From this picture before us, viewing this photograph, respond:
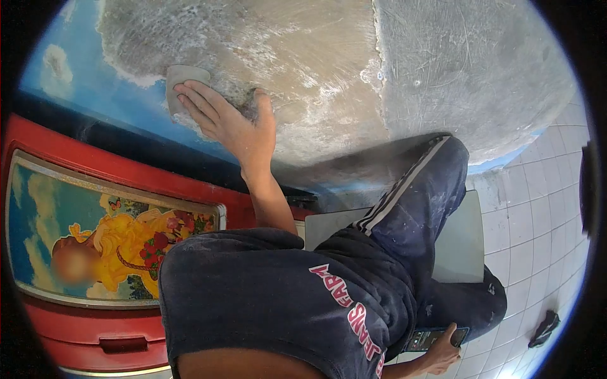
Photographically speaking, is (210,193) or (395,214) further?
(210,193)

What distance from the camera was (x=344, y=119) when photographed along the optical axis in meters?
0.343

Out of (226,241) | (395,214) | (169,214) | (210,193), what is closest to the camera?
(226,241)

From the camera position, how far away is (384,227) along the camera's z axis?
15.01 inches

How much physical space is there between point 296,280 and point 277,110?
26.4 cm

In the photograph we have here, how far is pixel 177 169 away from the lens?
0.476m

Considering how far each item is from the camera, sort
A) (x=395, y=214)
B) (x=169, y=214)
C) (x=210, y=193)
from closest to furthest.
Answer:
(x=169, y=214)
(x=395, y=214)
(x=210, y=193)

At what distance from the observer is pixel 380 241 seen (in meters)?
0.382

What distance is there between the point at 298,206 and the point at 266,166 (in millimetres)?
556

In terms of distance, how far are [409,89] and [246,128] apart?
0.259 meters

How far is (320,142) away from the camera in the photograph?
17.31 inches

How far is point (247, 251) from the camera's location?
0.709 feet

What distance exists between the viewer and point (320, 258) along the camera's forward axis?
291 millimetres

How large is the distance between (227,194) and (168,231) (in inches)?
6.83

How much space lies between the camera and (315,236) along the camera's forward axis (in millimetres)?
649

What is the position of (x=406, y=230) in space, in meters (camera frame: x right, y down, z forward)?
(0.230, 0.085, 0.363)

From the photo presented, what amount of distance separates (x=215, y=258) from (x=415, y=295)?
1.324 feet

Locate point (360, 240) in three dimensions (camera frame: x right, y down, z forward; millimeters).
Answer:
(137, 108, 402)

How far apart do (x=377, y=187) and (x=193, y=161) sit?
2.537 ft

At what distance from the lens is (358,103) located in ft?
0.968

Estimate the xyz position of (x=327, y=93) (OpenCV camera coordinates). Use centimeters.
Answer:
(4.5, -14.9, 26.8)

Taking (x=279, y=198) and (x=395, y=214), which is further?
(x=395, y=214)
